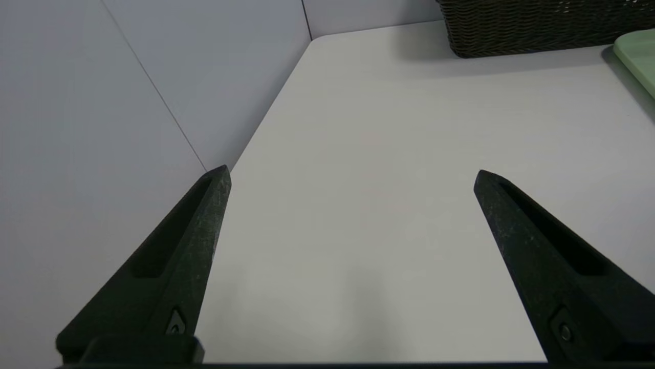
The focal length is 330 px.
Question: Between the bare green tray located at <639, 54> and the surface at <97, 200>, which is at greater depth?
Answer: The bare green tray located at <639, 54>.

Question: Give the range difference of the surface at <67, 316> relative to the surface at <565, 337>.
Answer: 6.3 in.

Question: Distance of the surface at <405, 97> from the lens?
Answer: 16.4 in.

